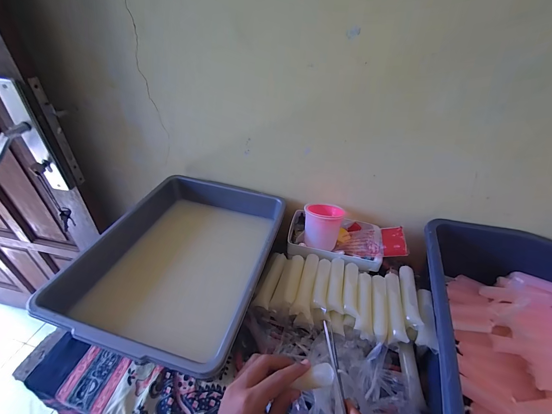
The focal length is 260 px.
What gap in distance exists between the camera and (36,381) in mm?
407

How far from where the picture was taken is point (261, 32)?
43.3cm

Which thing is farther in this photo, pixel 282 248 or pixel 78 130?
pixel 78 130

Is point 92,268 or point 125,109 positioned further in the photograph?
point 125,109

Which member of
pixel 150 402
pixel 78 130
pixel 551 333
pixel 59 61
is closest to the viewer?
pixel 150 402

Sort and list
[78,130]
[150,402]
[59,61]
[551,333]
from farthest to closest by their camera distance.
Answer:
1. [78,130]
2. [59,61]
3. [551,333]
4. [150,402]

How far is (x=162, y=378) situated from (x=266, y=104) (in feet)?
1.683

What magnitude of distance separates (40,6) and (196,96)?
13.55 inches

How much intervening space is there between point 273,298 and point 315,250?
0.127 meters

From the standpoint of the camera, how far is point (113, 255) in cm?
50.8

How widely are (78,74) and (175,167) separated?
0.295m

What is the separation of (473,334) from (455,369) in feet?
0.681

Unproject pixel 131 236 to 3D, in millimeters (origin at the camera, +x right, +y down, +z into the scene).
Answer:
(-300, 60, 539)

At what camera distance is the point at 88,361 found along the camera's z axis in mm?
427

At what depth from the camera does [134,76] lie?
1.759 feet

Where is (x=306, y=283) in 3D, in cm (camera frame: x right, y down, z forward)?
(5.5, 14.0, 47.3)

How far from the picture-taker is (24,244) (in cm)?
81.5

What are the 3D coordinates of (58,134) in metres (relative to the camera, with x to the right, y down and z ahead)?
(-0.462, -0.154, 0.553)

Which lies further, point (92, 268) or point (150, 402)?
point (92, 268)

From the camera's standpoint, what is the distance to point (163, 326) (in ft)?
1.554

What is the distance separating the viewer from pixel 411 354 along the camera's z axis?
43.7 cm

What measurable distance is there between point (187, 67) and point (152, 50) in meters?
0.073

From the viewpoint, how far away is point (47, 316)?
35.6 cm
